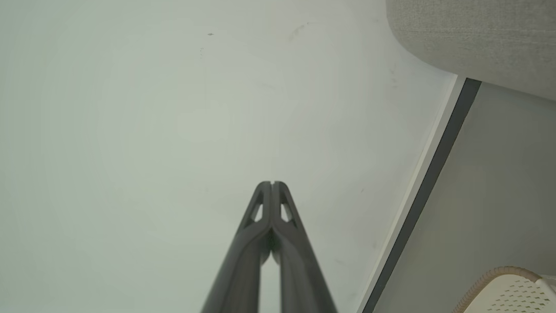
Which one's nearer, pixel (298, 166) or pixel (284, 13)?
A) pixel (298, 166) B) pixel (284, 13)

B

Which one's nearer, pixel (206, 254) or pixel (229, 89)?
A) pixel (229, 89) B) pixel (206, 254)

A

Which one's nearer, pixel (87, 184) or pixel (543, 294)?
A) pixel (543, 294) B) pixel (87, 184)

A

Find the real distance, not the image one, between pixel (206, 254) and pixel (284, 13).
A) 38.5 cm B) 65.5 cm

B

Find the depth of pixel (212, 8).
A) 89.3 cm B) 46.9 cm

B

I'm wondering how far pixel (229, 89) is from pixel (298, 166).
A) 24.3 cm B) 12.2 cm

A

